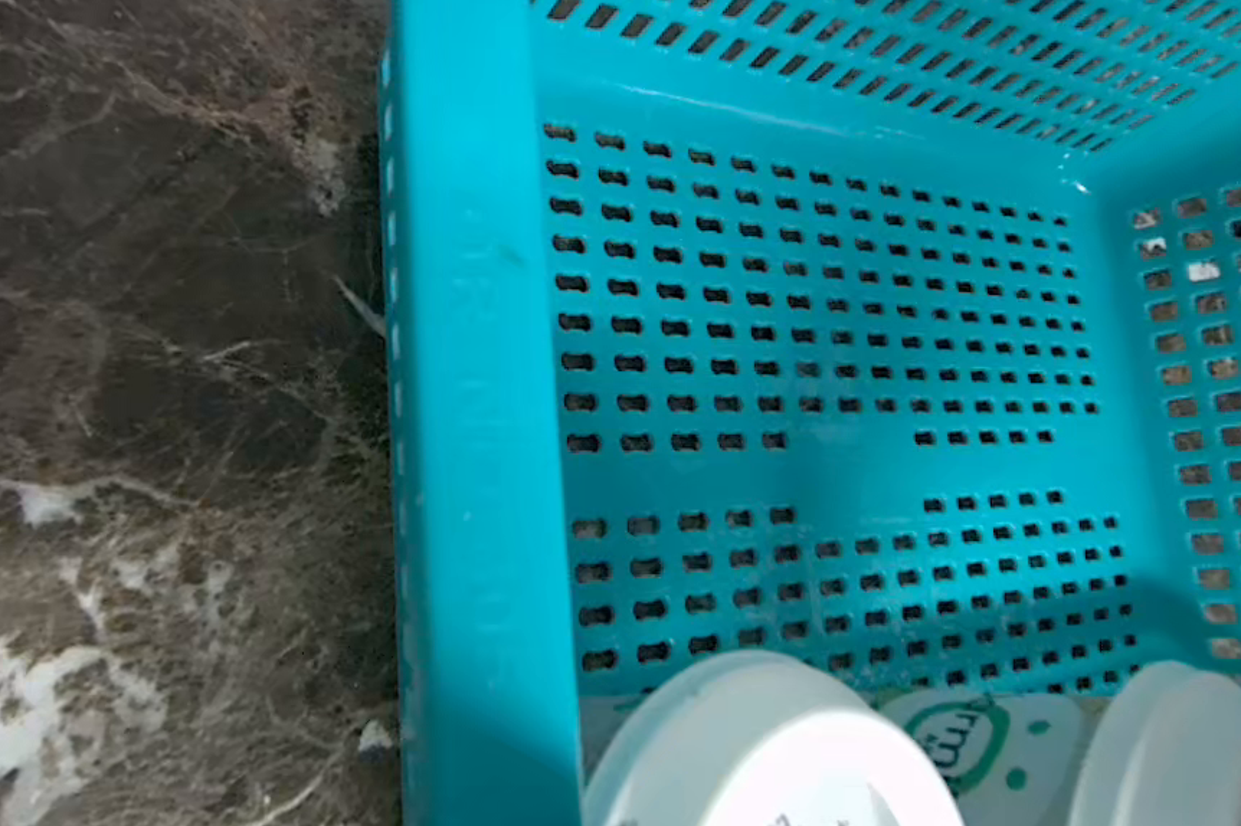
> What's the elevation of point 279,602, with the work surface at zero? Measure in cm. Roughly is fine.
0
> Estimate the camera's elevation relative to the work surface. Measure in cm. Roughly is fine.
19
